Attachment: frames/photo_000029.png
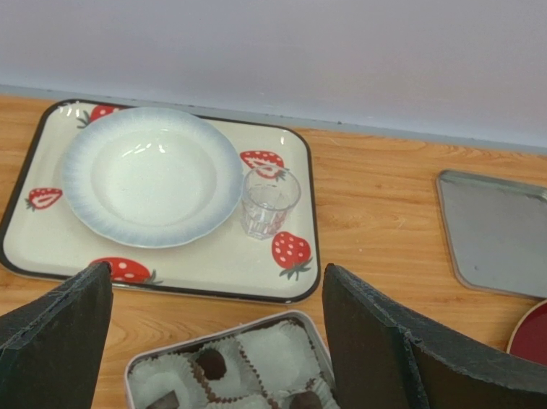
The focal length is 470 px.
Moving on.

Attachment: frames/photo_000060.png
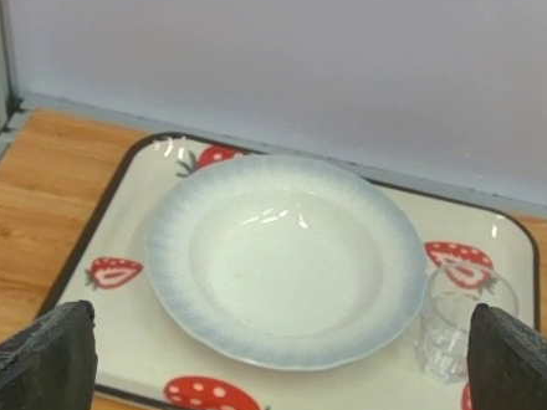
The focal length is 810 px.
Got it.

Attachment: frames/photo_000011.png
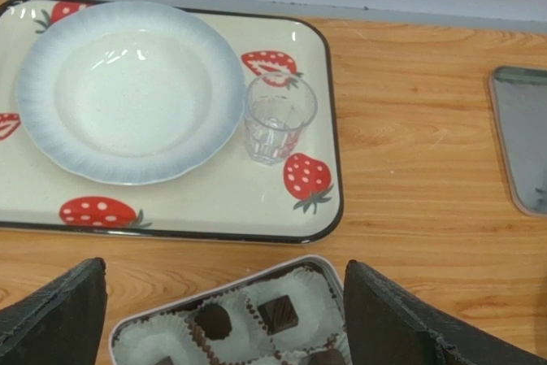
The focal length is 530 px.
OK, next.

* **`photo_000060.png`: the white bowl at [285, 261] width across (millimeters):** 210
